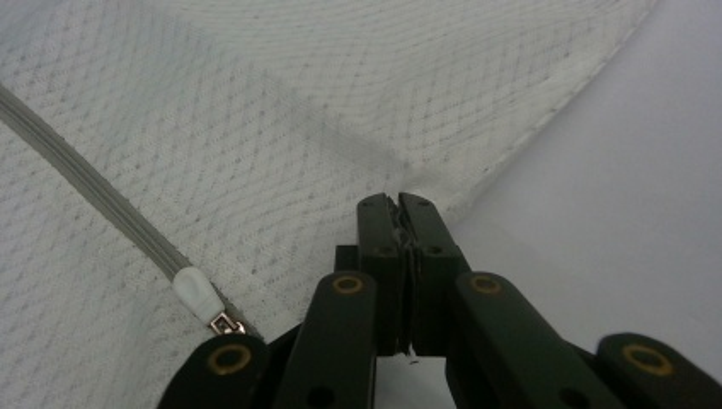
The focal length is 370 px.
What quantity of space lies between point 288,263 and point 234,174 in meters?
0.047

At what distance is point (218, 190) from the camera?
0.458 ft

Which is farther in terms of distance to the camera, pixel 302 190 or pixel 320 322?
pixel 302 190

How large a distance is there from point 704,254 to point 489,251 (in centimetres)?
7.4

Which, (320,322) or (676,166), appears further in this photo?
(676,166)

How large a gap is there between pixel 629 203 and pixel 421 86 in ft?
0.294

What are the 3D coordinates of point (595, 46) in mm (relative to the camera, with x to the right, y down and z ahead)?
(100, -67, 157)

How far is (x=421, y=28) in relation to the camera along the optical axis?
0.575 ft

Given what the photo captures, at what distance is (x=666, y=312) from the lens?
0.123 meters

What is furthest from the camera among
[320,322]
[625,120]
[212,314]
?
[625,120]

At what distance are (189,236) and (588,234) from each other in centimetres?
14.1

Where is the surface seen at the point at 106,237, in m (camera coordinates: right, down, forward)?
(-0.089, 0.012, 0.128)

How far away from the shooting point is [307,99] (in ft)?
0.492

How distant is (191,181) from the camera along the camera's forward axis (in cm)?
14.3

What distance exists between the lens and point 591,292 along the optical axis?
127 mm

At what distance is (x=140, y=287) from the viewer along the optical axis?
0.115 metres

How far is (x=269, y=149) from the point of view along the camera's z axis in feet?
0.488

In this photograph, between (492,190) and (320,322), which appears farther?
(492,190)

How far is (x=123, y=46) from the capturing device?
0.171m

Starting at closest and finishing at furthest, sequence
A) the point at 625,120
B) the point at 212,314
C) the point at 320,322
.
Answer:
the point at 320,322
the point at 212,314
the point at 625,120

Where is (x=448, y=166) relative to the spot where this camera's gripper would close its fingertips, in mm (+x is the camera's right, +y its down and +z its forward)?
(21, -20, 15)

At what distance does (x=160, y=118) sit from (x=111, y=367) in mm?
103

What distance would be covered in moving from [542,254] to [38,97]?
0.223 metres

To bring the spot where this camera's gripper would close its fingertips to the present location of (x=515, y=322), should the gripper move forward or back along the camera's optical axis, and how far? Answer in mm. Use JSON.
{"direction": "back", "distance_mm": 53}

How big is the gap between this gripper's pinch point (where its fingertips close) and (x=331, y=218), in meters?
0.024

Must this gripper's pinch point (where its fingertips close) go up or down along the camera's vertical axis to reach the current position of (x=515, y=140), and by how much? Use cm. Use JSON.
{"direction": "up", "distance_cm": 2.9}

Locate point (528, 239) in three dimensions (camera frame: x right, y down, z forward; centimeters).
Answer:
(6.1, 1.3, 13.4)
